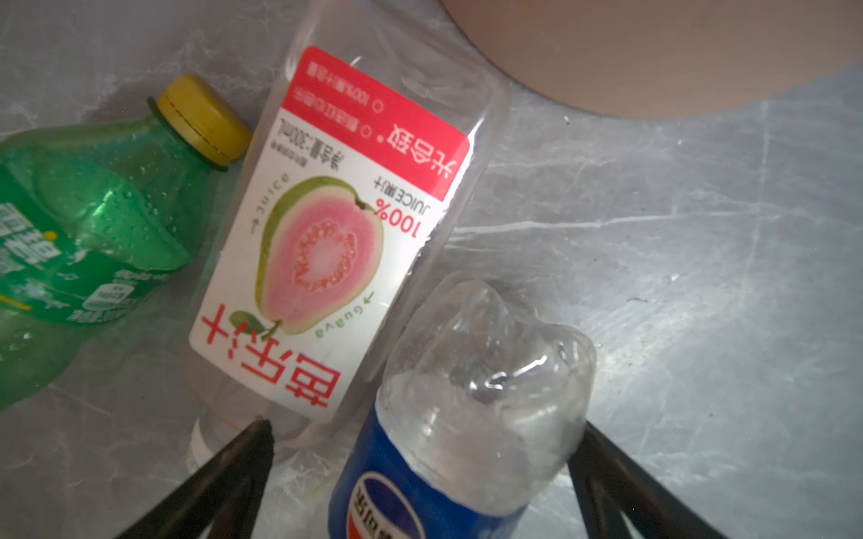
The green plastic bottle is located five inches from the end effector's fingertips.
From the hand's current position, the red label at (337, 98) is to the left.
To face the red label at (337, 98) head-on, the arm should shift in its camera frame up.
